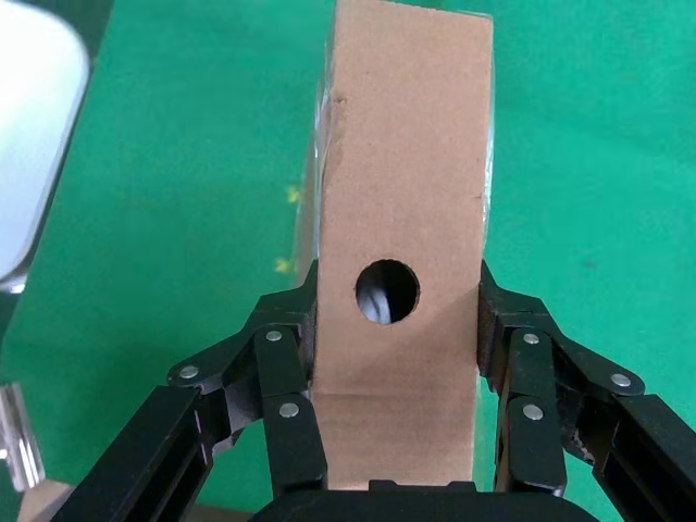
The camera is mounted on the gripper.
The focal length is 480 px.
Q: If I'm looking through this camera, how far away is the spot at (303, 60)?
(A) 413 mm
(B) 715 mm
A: A
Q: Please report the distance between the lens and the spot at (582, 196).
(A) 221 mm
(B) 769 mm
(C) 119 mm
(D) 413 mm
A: D
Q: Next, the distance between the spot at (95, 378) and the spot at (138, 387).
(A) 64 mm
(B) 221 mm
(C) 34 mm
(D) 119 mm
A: C
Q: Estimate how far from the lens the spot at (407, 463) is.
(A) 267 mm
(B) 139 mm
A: B
